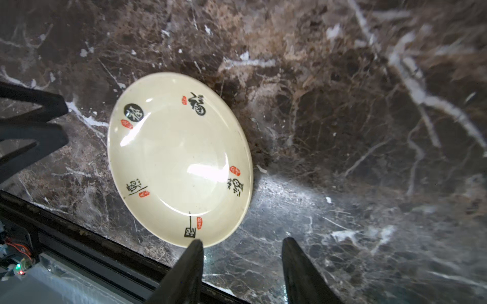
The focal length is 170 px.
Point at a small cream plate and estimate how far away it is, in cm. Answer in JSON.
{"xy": [180, 158], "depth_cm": 16.4}
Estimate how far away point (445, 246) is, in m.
0.12
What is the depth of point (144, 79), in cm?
13.8
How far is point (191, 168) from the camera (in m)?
0.16
